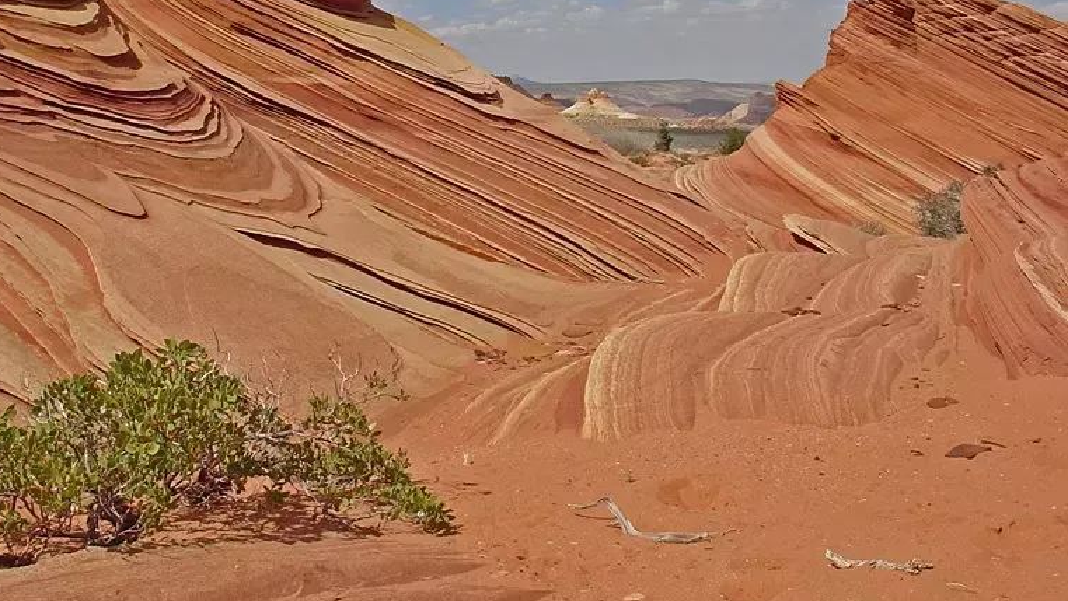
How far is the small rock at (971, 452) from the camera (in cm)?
882.8
